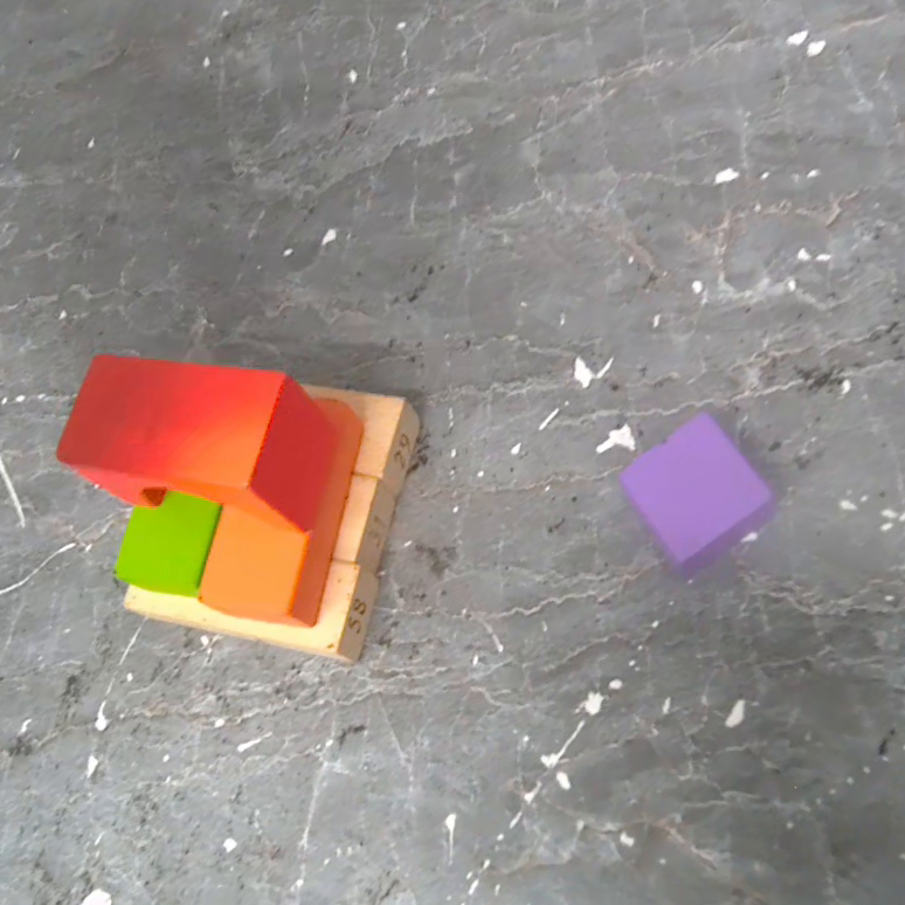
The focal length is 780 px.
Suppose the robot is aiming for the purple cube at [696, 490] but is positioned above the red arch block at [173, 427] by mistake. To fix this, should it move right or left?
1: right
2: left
1
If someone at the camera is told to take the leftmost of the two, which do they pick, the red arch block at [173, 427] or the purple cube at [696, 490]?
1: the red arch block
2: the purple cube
1
